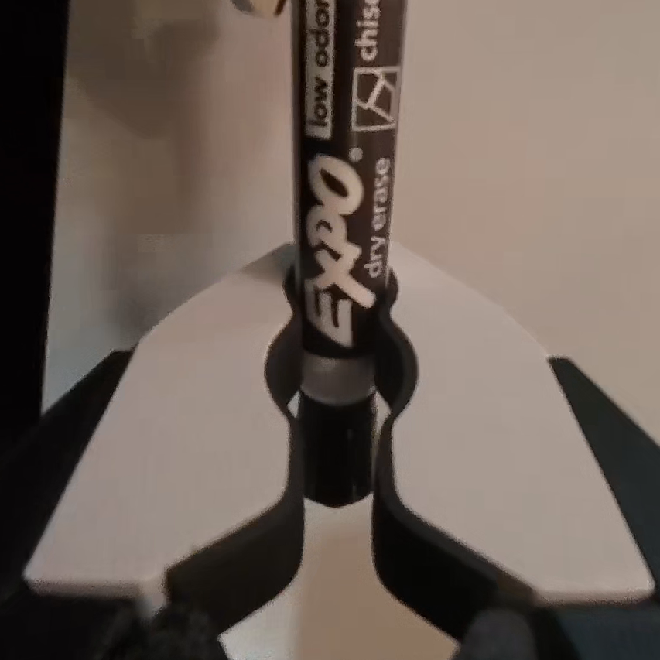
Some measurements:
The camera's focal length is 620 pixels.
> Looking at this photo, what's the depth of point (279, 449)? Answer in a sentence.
I'd say 0.08 meters.
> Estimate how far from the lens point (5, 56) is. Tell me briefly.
Around 0.23 meters.
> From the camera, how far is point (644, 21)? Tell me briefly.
Roughly 0.21 meters.
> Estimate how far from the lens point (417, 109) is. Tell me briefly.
Looks like 0.18 meters.
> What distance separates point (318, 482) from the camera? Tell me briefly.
Somewhere near 0.13 meters.
